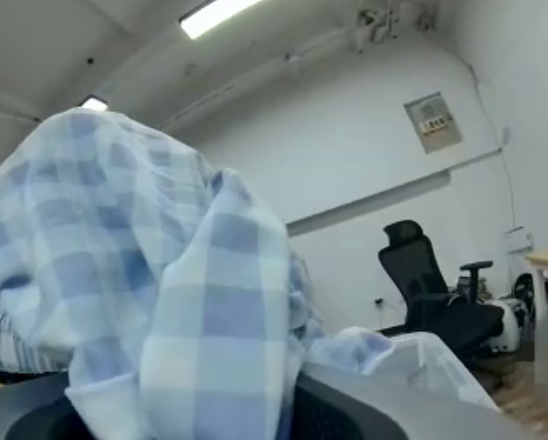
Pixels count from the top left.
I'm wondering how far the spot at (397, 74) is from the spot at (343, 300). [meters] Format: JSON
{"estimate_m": 2.445}
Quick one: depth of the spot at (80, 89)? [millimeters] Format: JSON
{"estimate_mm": 1983}
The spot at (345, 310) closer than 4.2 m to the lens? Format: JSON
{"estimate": true}
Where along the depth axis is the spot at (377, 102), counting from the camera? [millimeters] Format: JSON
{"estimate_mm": 2552}
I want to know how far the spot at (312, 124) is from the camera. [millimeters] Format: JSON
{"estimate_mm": 2715}
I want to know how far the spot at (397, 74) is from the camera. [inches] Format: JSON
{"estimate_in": 98.3}
